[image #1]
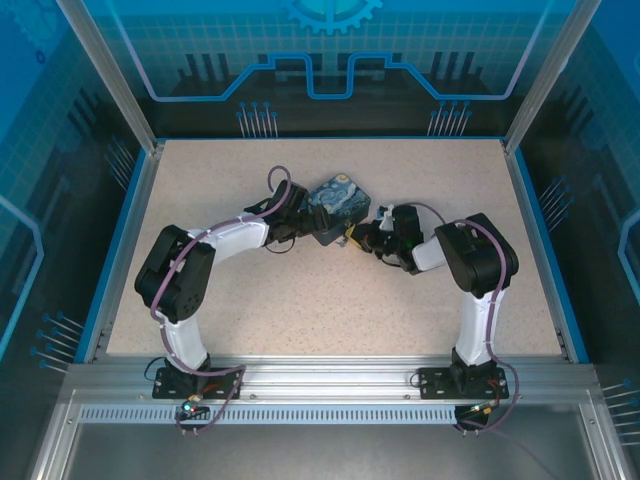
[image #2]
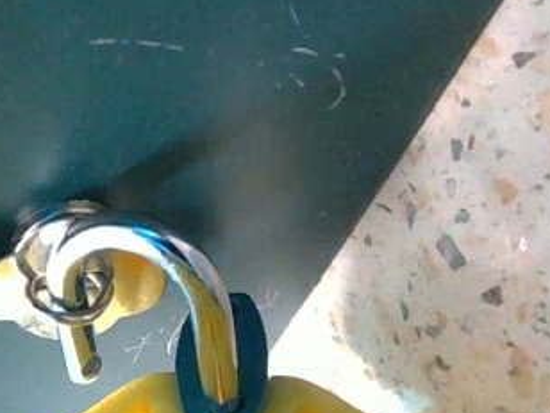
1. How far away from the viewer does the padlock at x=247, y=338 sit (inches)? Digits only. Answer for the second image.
3.3
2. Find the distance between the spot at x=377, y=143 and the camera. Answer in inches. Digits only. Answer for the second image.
3.5
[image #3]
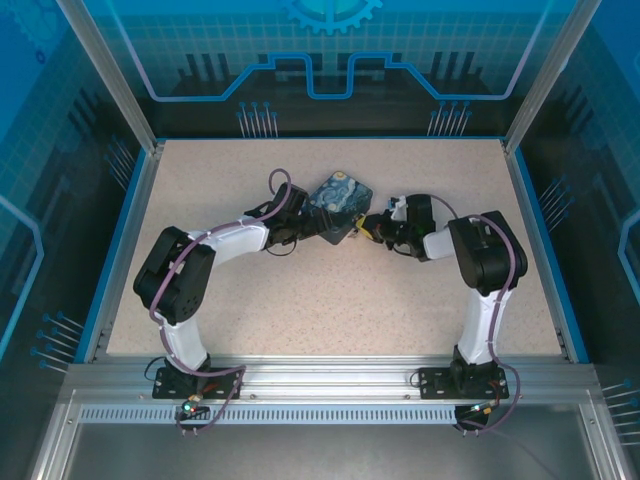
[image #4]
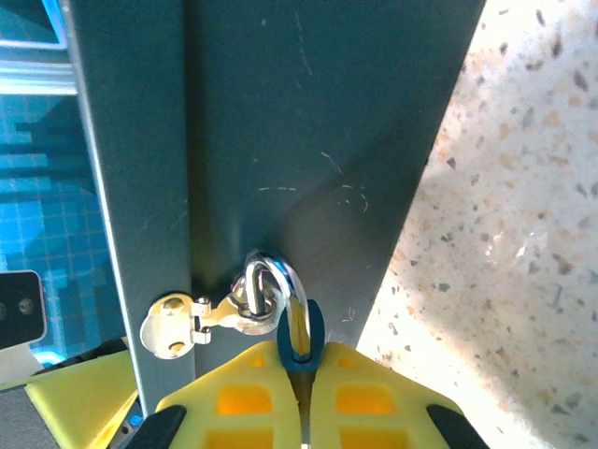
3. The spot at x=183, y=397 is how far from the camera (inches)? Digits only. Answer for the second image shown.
3.2
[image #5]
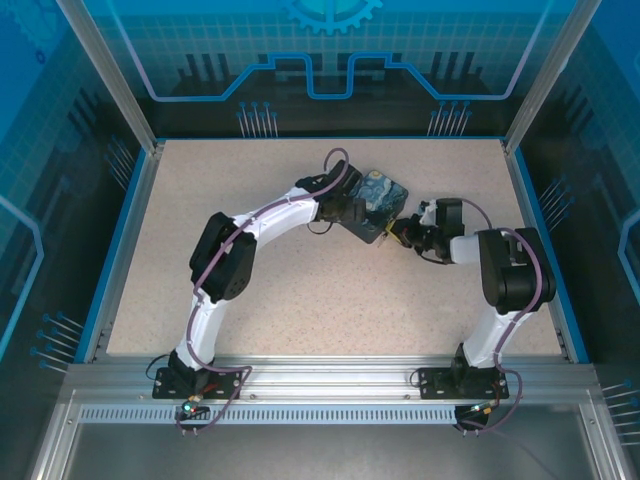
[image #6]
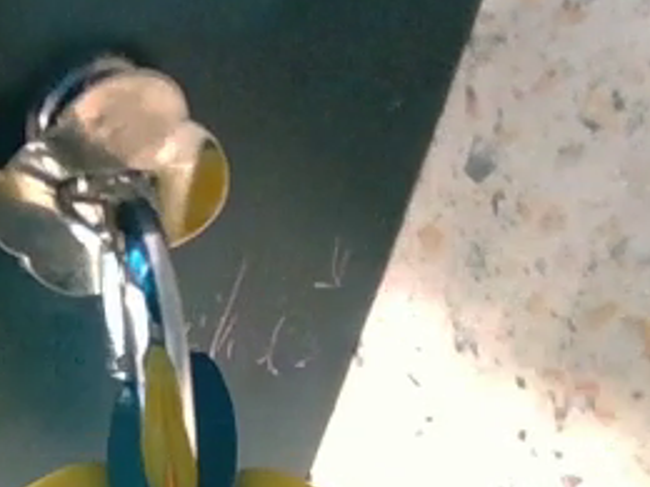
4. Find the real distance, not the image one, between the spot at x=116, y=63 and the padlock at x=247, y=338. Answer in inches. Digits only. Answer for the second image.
1.5
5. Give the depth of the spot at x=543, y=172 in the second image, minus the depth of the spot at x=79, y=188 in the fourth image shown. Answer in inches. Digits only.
-24.1
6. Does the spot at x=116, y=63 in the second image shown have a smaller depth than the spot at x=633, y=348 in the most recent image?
yes
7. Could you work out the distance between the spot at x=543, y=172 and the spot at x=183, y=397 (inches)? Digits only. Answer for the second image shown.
1.8
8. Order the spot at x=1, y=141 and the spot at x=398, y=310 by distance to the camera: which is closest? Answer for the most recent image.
spot at x=1, y=141
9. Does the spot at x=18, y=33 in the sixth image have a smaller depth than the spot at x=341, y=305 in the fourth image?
yes
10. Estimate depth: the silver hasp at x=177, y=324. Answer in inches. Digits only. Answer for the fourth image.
3.3
